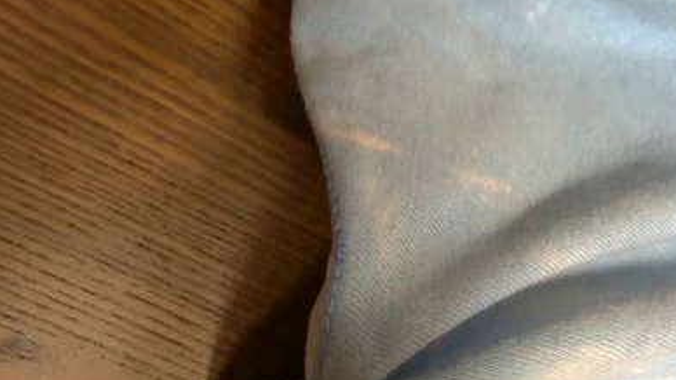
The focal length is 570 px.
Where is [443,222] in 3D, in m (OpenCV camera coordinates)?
(0.027, 0.009, 0.148)

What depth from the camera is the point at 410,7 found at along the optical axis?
0.457 ft

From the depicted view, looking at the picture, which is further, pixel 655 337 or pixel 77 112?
pixel 655 337

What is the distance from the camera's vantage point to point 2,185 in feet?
0.451

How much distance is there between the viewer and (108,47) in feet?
0.436

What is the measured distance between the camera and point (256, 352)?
0.520 ft

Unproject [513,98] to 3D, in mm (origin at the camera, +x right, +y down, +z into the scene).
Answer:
(45, -24, 149)

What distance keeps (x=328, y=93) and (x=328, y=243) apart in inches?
1.59

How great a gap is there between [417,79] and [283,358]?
8.6 centimetres

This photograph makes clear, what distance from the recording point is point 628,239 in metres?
0.156

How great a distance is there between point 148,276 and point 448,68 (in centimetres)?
9.4

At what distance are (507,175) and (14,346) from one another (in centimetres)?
14.0

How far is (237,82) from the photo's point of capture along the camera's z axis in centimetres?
13.9

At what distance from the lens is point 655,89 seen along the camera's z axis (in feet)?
0.502

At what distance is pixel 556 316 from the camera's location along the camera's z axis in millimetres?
151

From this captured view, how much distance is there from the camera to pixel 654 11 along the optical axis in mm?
146

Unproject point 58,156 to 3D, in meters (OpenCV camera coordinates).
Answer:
(-0.068, -0.008, 0.138)

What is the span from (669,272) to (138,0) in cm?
15.8

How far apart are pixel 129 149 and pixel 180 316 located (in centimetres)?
4.7
